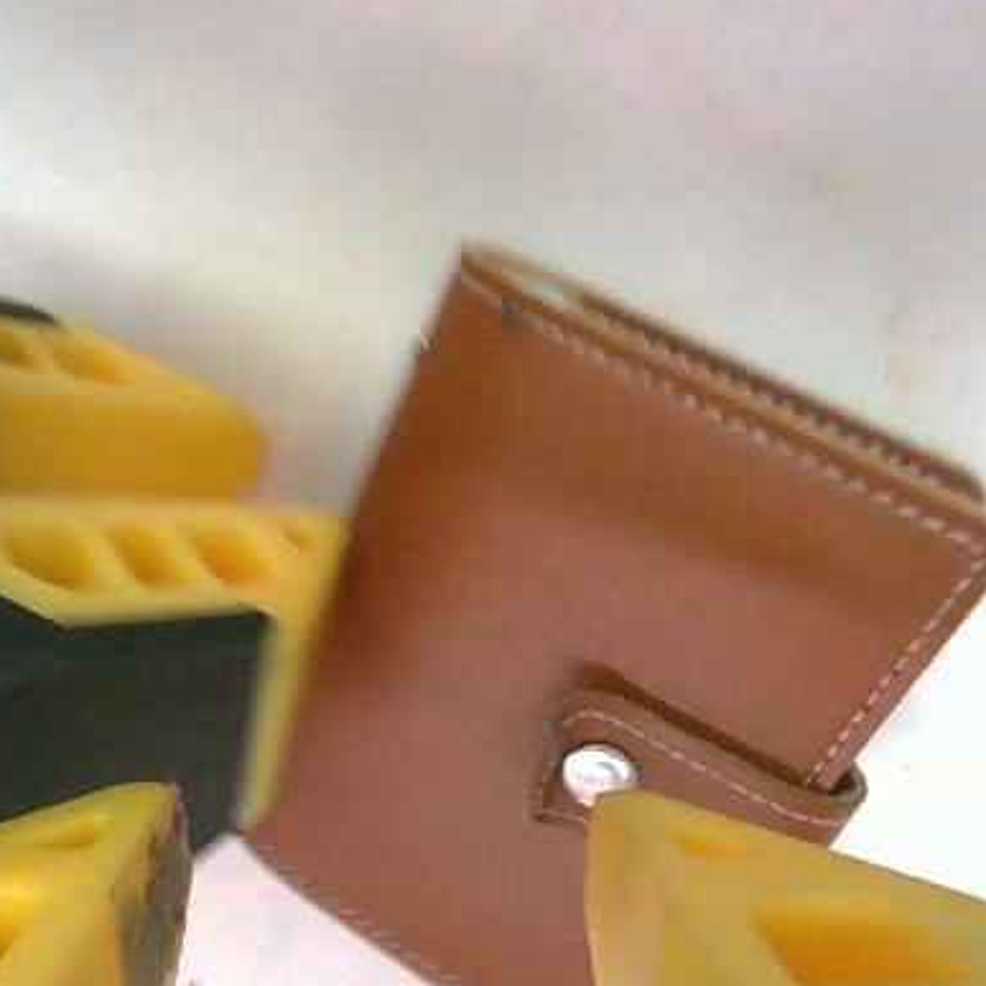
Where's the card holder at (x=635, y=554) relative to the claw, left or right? Pretty sure it's right.
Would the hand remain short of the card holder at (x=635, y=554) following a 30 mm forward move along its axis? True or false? True
